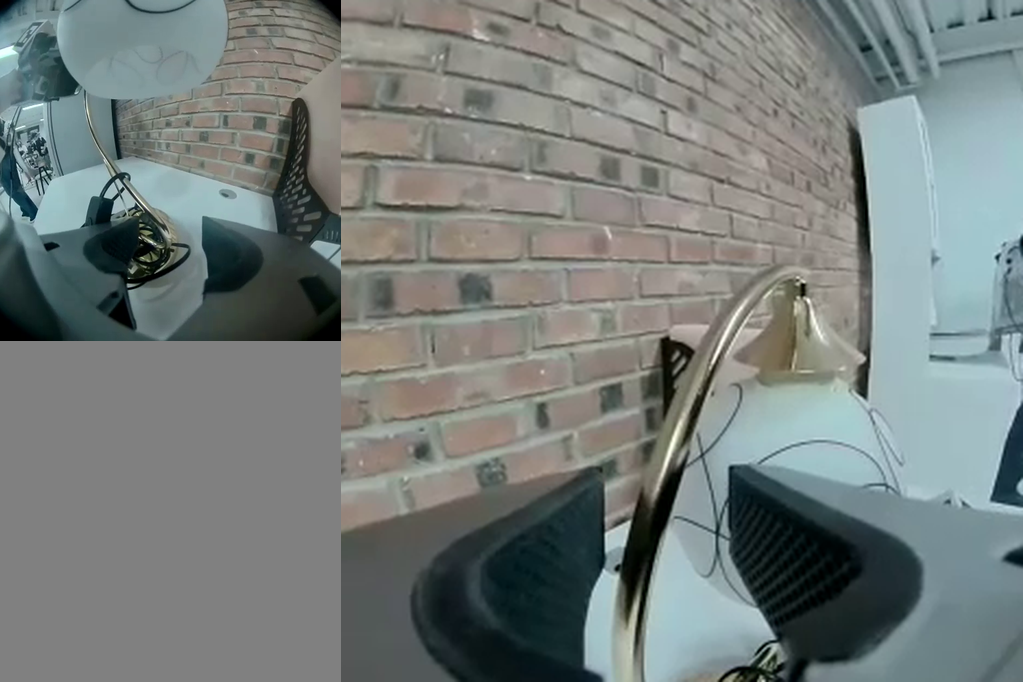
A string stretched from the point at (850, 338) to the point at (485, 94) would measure 4.6 ft.
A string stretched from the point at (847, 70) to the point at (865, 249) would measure 3.1 ft.
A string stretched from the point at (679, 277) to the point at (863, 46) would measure 7.9 ft.
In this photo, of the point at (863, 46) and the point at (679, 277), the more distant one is the point at (863, 46).
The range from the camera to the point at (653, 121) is 1.6 ft.
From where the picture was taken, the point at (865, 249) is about 4.6 ft away.
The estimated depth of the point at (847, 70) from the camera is 4.2 ft.
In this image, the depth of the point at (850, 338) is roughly 4.2 ft.
